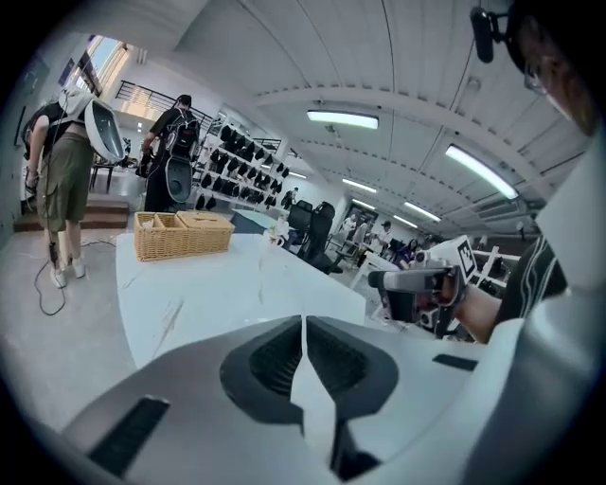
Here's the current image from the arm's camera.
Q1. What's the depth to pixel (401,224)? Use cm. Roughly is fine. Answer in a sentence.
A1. Relative to the camera, pixel (401,224) sits at a depth of 474 centimetres.

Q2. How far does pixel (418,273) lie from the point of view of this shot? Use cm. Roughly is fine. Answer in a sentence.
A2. From the viewpoint of this photo, pixel (418,273) is 15 centimetres away.

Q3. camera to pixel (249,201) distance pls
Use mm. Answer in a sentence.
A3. Along the camera's viewing axis, pixel (249,201) is 3157 millimetres out.

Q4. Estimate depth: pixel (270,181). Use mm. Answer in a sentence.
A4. Along the camera's viewing axis, pixel (270,181) is 3322 millimetres out.

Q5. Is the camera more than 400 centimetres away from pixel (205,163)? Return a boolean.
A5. false

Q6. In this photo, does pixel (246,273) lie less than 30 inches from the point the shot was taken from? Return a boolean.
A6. true

